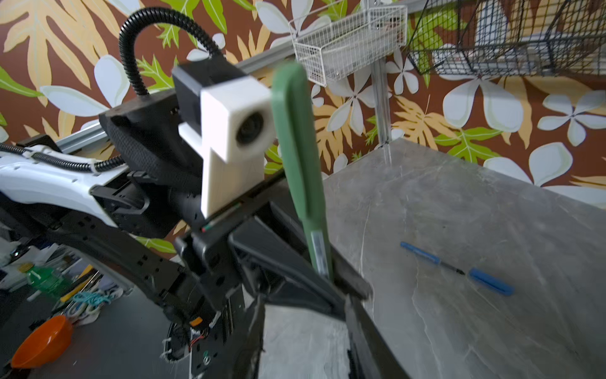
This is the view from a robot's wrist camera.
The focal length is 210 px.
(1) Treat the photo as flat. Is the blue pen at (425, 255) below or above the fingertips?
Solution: above
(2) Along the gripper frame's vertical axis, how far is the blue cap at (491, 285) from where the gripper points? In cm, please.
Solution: 21.3 cm down
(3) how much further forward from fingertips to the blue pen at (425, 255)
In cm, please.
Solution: 27.5 cm
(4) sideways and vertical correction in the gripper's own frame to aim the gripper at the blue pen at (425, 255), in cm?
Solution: 25.4 cm right / 22.4 cm down
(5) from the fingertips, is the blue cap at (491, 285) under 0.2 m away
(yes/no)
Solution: no
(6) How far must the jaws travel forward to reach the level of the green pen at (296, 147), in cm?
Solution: 1.0 cm
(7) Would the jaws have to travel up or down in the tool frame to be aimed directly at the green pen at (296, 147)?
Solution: up
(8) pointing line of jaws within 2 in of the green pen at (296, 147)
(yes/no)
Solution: no
